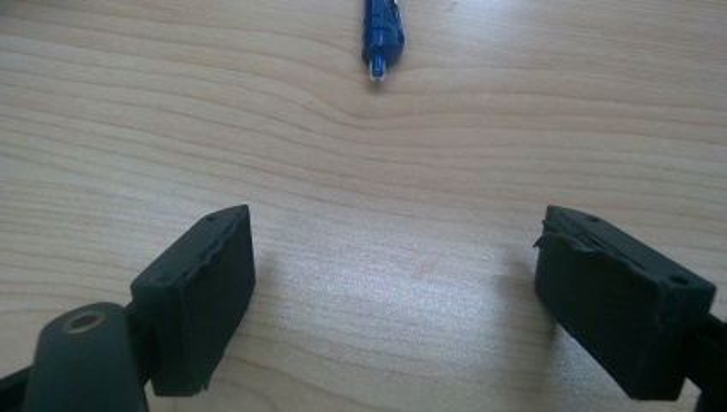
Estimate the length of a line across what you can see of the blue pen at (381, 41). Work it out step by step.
True span ≈ 1.5 cm
Opposite edges: (364, 41), (403, 41)
Span in the image = 403 − 364 = 39 px
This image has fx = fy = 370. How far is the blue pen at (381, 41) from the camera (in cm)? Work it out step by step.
Distance = focal length × true span / span in the image = 370 × 1.5 / 39 = 14.2 cm
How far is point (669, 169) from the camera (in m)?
0.12
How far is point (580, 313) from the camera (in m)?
0.07
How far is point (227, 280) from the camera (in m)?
0.08
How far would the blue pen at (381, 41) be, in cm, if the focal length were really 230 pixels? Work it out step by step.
Distance = focal length × true span / span in the image = 230 × 1.5 / 39 = 8.8 cm
